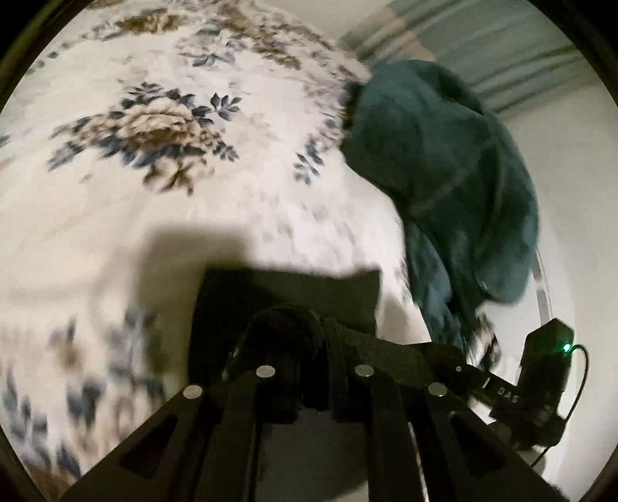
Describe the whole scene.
A dark gripper reaches over a bed covered in pale fabric with a blue and brown floral print. Black fabric is at the gripper, and a bunched-up teal garment lies near the edge of the bed. A small black device with a green light is at the right.
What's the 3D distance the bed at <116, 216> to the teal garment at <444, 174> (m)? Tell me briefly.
Somewhere around 0.510 m.
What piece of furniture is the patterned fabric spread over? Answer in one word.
Bed
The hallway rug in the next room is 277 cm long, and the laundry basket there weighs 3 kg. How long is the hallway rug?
The hallway rug is 277 cm long.
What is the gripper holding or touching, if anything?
A piece of black fabric
